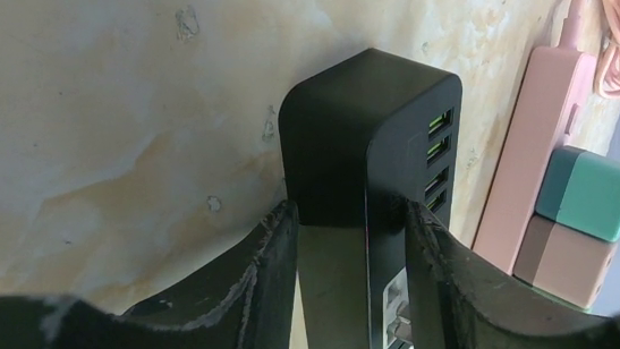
> Pulling a blind down over this picture from the top, which disappears first: the green block seen at x=591, y=184 or the pink power strip?
A. the pink power strip
B. the green block
A.
> Which side of the pink power strip do I put my fingers on to slide it farther from the gripper, right or left, in the camera view?
A. left
B. right
A.
